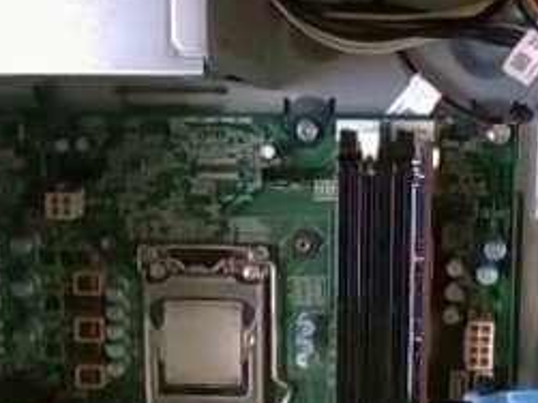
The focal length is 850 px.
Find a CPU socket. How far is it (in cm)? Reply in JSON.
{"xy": [206, 294], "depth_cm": 32.3}
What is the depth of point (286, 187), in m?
0.323
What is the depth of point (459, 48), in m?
0.329
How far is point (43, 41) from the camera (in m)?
0.176
